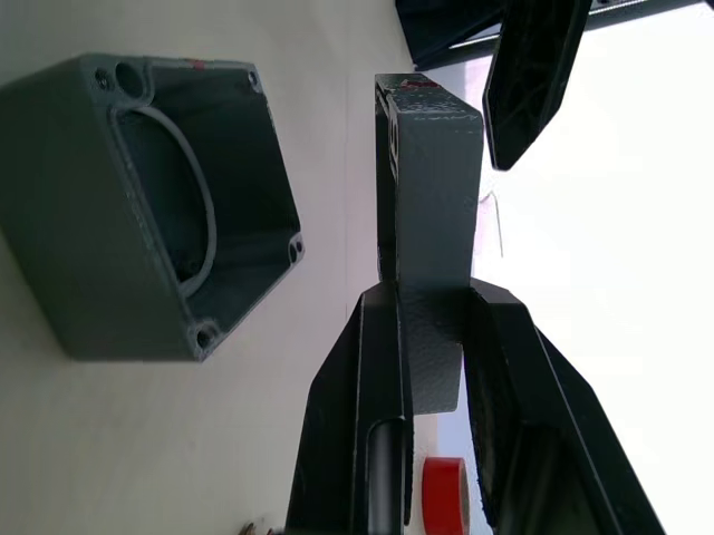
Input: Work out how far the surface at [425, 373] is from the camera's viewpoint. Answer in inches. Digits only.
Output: 3.9
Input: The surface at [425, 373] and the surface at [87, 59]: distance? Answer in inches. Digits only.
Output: 3.8
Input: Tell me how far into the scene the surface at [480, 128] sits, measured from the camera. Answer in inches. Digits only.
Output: 3.2
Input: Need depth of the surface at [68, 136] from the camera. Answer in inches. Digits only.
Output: 3.6
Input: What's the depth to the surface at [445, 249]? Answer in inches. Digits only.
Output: 3.4
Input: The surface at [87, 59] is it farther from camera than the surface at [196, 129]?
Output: Nope
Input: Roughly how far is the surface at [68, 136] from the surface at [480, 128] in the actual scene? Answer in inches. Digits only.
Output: 3.3
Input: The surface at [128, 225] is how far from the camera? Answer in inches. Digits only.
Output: 3.9
